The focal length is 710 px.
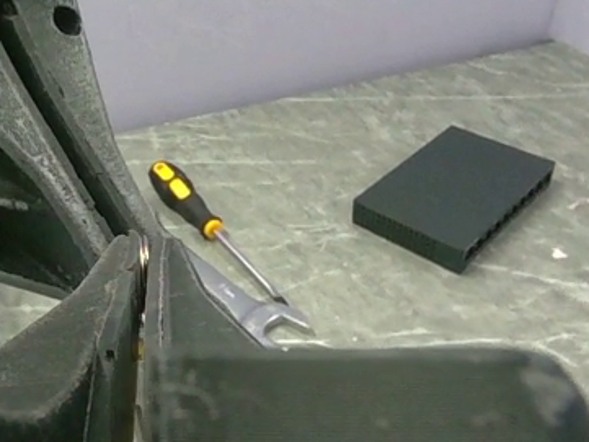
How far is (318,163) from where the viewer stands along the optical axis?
69.3cm

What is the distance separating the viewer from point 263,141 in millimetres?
725

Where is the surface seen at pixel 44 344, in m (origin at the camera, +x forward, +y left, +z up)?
(0.086, 0.031, -0.016)

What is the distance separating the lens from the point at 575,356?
20.27 inches

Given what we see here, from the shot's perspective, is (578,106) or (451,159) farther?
(578,106)

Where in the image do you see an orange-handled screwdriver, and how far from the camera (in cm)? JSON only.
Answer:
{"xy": [193, 198], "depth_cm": 61.4}

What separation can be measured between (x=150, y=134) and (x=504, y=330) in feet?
1.30

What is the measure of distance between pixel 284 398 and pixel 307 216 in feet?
1.96

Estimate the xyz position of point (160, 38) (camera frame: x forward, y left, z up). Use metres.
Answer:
(0.718, 0.140, 0.191)

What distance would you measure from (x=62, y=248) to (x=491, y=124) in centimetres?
64.8

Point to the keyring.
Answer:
(144,263)

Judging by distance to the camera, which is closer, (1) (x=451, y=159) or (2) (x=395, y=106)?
(1) (x=451, y=159)

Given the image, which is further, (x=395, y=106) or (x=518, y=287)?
(x=395, y=106)

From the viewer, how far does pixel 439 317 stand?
539 mm

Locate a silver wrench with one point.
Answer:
(255, 309)

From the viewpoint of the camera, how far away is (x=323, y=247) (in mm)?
598

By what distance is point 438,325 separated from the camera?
1.750ft

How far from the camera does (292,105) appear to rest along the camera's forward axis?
78.8cm

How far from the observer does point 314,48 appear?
0.81m

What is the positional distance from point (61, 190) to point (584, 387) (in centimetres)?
42.7
